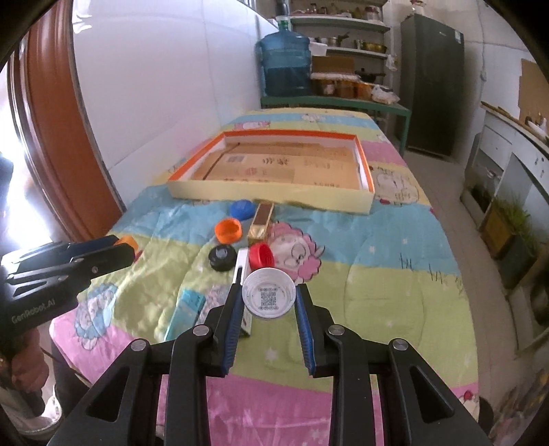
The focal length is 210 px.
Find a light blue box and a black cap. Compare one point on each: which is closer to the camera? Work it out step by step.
Light blue box: pixel (187, 310), depth ~ 16.8 cm
Black cap: pixel (222, 256), depth ~ 20.8 cm
Compare the depths: 16.8 < 20.8
Closer to the camera: light blue box
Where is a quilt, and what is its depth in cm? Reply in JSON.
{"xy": [395, 247], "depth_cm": 21.0}
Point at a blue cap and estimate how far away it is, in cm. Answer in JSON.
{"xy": [243, 208], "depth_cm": 25.8}
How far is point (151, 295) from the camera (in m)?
0.19
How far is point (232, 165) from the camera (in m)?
0.36
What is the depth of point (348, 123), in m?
0.56
